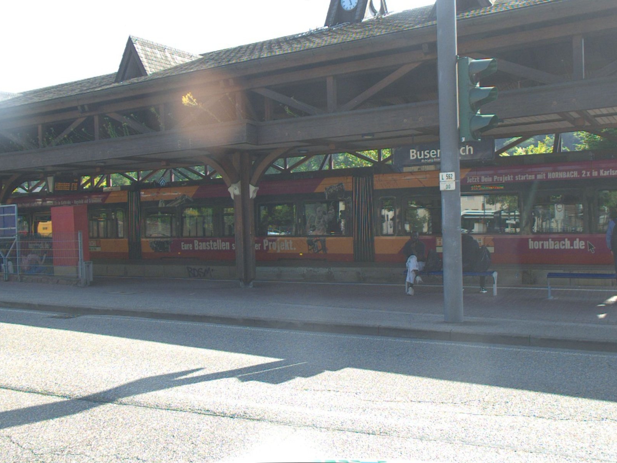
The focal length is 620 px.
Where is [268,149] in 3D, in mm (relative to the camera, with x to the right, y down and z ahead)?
(-913, -1775, 14060)

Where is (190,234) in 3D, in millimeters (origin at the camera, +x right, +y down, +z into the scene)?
(-5296, 115, 27961)

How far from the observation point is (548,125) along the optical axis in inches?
463

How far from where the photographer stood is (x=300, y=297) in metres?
12.8

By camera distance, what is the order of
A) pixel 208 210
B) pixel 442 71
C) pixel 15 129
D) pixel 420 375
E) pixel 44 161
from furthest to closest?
1. pixel 208 210
2. pixel 15 129
3. pixel 44 161
4. pixel 442 71
5. pixel 420 375

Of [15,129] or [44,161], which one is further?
[15,129]

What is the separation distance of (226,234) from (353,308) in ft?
48.0

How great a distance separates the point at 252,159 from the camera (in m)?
16.3

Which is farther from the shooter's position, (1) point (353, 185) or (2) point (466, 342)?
(1) point (353, 185)

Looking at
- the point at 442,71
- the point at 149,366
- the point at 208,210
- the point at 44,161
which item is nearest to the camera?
the point at 149,366

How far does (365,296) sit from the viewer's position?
12703mm

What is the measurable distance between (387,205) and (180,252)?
8.87 m

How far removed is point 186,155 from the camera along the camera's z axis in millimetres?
14556

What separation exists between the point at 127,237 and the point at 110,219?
121 centimetres

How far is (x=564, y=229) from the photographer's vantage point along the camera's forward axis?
21.1 meters

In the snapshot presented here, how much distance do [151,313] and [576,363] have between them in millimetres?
6665

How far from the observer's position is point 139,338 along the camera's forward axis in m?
8.83

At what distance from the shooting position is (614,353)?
7.48m

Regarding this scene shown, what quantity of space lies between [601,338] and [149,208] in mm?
21879

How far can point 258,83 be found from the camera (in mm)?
14405

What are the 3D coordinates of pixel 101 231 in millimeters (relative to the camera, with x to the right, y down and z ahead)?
(-10848, -9, 32533)

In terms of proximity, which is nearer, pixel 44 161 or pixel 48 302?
pixel 48 302

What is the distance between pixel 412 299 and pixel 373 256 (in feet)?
32.1
